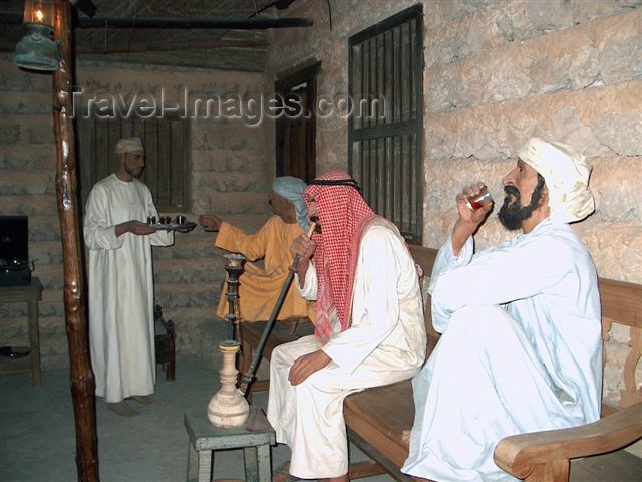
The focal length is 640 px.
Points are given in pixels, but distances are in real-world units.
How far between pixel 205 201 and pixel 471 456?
4.88m

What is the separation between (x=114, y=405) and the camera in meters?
4.79

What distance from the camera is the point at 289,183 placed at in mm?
4699

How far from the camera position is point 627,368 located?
259 centimetres

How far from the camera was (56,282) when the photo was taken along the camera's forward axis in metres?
6.20

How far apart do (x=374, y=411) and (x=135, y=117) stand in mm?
4633

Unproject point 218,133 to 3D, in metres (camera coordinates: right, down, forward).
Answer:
(-1.07, -1.12, 6.72)

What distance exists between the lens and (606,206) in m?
2.74

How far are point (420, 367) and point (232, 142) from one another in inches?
163

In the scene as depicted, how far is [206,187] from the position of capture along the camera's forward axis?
22.0ft

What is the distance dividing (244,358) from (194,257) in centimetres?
207

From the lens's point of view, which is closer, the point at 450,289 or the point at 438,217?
the point at 450,289

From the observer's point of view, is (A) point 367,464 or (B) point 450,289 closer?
(B) point 450,289

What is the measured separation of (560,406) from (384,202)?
2395 millimetres

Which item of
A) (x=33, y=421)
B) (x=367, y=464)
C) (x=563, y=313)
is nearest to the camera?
(x=563, y=313)

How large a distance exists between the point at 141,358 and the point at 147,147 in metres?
2.52

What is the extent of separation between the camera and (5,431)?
436 centimetres

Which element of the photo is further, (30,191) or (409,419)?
(30,191)

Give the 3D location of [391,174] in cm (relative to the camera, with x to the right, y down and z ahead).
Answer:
(48, -46, 442)

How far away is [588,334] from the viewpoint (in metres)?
2.37

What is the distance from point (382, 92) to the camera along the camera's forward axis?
14.6 ft

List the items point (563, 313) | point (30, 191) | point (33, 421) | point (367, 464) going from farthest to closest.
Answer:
point (30, 191)
point (33, 421)
point (367, 464)
point (563, 313)

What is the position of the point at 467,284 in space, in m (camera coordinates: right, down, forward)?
(0.54, 0.16, 2.38)
